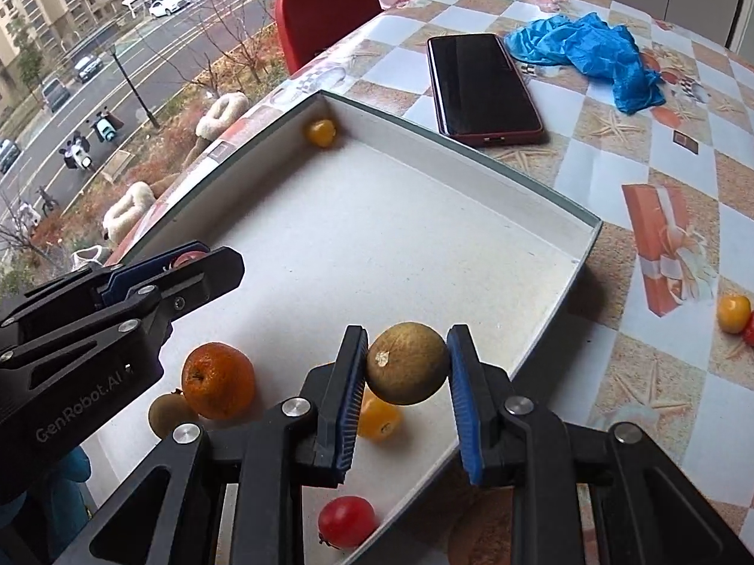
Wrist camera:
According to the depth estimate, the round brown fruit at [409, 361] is 10.3 centimeters from the camera.
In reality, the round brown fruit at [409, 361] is 2.7 centimeters wide.
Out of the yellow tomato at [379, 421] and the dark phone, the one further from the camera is the dark phone.
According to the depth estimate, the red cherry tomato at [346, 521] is 11.2 centimeters from the camera.
